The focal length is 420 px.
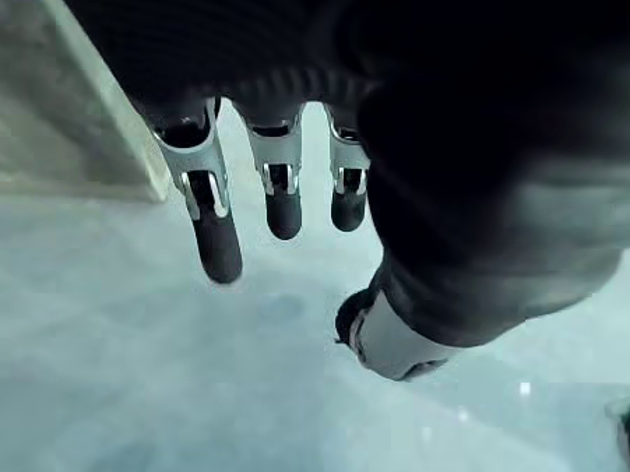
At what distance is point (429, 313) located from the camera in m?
0.07

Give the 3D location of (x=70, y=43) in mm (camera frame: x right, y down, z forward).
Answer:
(-61, -48, 117)

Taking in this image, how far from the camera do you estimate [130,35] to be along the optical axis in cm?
7.4

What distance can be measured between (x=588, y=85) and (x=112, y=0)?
6.5 centimetres

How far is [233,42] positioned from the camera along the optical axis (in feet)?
0.23

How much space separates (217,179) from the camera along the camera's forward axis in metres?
0.12

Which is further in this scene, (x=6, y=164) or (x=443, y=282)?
(x=6, y=164)

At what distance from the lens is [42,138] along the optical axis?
147mm

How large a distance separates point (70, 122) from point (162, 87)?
0.07 meters

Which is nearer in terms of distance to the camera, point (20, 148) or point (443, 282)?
point (443, 282)

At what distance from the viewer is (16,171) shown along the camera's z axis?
163 mm

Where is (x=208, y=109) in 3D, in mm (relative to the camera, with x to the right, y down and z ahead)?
(-22, -26, 95)

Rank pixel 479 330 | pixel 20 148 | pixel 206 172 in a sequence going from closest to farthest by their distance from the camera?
pixel 479 330
pixel 206 172
pixel 20 148

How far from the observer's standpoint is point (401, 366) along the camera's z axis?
0.09 metres

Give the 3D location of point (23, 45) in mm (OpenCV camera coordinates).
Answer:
(-73, -47, 117)

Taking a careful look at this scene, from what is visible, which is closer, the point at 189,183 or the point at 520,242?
the point at 520,242

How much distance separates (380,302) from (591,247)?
40 mm

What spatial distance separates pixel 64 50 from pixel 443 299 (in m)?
0.11

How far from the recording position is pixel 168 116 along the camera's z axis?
93 millimetres

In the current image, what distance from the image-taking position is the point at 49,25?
112 millimetres

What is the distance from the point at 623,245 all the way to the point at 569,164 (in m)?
0.02

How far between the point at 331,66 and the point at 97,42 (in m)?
0.04

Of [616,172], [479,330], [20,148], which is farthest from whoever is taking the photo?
[20,148]
